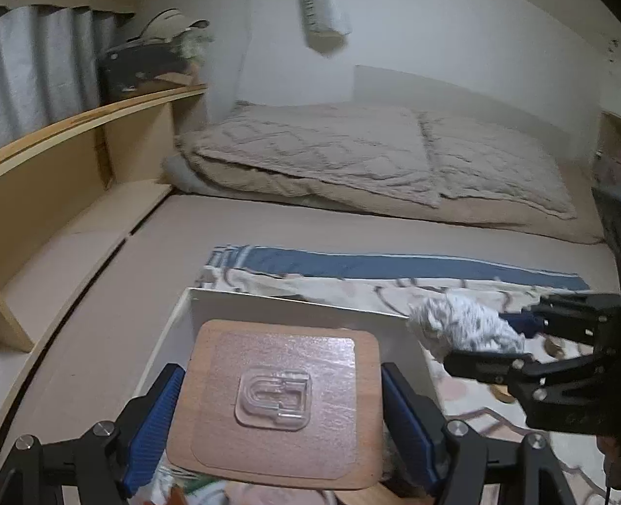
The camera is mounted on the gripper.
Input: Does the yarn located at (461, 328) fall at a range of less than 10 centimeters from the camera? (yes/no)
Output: no
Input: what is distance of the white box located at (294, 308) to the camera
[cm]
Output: 32.0 centimeters
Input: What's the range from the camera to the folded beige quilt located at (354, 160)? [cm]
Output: 80.6 centimeters
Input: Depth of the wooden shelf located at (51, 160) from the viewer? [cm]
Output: 52.9 centimeters
